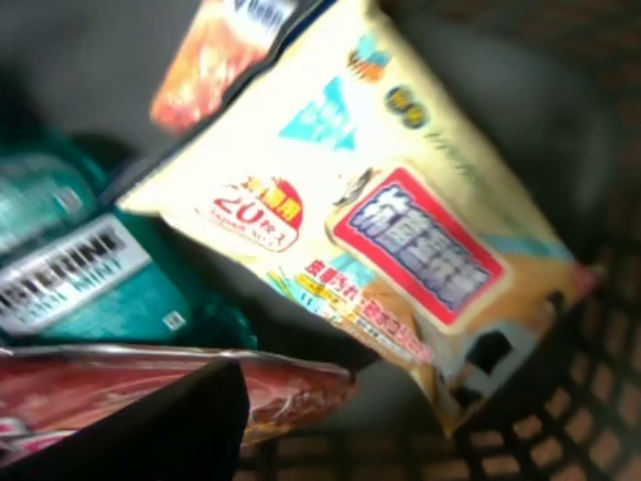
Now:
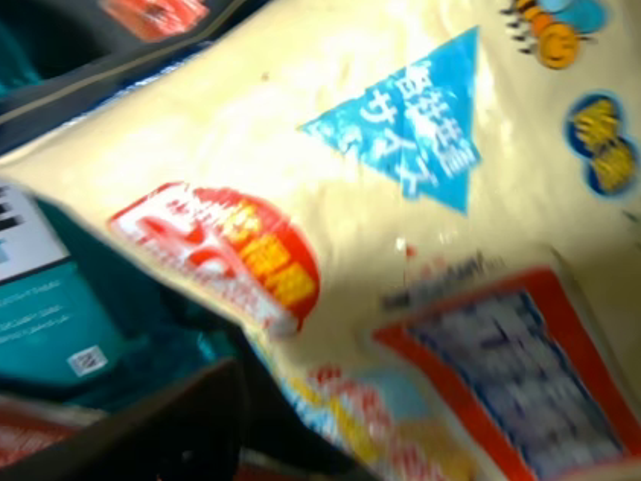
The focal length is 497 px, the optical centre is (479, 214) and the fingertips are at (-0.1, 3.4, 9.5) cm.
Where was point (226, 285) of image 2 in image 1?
[256, 223]
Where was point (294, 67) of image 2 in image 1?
[267, 110]
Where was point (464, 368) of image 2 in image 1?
[384, 242]
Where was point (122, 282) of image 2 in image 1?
[179, 273]
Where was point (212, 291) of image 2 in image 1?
[248, 233]
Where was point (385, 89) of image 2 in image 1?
[309, 108]
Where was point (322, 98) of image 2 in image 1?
[283, 119]
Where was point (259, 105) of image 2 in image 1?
[256, 130]
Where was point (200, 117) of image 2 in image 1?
[228, 146]
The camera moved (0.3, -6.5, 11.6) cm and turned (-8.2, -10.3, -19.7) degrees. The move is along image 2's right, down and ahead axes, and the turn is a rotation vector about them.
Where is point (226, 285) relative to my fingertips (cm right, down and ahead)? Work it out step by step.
In image 1: (256, 223)
Lens distortion: small
Corrected for the turn = (256, 223) rotated by (8.2, 10.3, 19.7) degrees = (373, 96)
Parallax in y = 96 - 285 = -189 px
Pixels from centre = 96 - 214 = -118 px
Depth = (focal length * move down - pixels from centre * move ahead) / parallax = (497 * (-6.5) - (-118) * 11.6) / (-189) = (-3230.5 - (-1368.8)) / (-189) = -1861.7 / (-189) = 9.9 cm
Right of the camera = (x - centre x) * depth / focal length = (226 - 479) * 9.9 / 497 = -5.0 cm
Down from the camera = (y - centre y) * depth / focal length = (285 - 214) * 9.9 / 497 = 1.4 cm
Offset = (right, down, depth) - fingertips = (-5.0, 1.4, 9.9) - (-0.1, 3.4, 9.5) = (-4.9, -2.0, 0.4) cm
Would the fingertips close on that exact spot? maybe
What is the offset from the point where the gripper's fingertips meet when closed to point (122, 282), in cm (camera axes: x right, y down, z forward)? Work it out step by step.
In image 1: (179, 273)
Lens distortion: small
Corrected for the turn = (179, 273) rotated by (8.2, 10.3, 19.7) degrees = (297, 119)
Parallax in x = 297 - 122 = 175 px
Pixels from centre = 297 - 479 = -182 px
Depth = (focal length * move right - pixels from centre * move ahead) / parallax = (497 * 0.3 - (-182) * 11.6) / 175 = (149.1 - (-2111.2)) / 175 = 2260.3 / 175 = 12.9 cm
Right of the camera = (x - centre x) * depth / focal length = (122 - 479) * 12.9 / 497 = -9.3 cm
Down from the camera = (y - centre y) * depth / focal length = (282 - 214) * 12.9 / 497 = 1.8 cm
Offset = (right, down, depth) - fingertips = (-9.3, 1.8, 12.9) - (-0.1, 3.4, 9.5) = (-9.2, -1.6, 3.4) cm
Would the fingertips close on that exact spot? no
